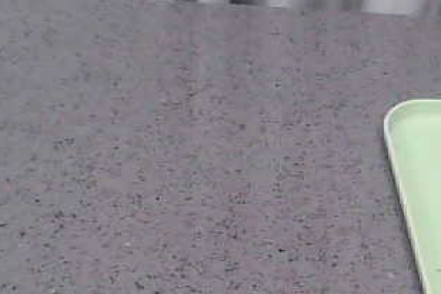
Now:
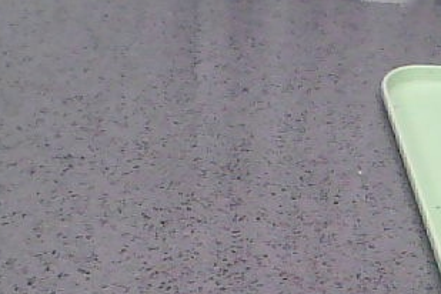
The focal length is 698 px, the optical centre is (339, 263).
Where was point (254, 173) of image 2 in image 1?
[251, 231]
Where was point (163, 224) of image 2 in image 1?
out of view
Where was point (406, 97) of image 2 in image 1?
[408, 136]
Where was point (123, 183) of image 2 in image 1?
[116, 245]
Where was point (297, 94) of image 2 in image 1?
[296, 132]
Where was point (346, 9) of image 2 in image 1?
[348, 23]
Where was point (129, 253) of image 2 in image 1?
out of view
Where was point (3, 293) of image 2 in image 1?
out of view
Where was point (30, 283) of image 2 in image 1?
out of view
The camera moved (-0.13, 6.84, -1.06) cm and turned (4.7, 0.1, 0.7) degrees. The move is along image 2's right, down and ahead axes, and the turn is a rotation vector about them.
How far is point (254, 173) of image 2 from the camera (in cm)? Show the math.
Match in image 1: (251, 231)
Lens distortion: small
Corrected for the turn = (251, 231) rotated by (-4.7, -0.1, -0.7) degrees = (250, 289)
Parallax in y = 289 - 173 = 116 px
Pixels from centre = 289 - 263 = 26 px
Depth = (focal length · move down - pixels from centre · move ahead) / parallax = (698 · 6.84 - 26 · (-1.06)) / 116 = (4774.32 - (-27.56)) / 116 = 4801.88 / 116 = 41.4 cm
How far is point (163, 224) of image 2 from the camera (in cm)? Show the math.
Match in image 1: out of view, so can't triangulate
Depth by eye ≈ 37.1 cm
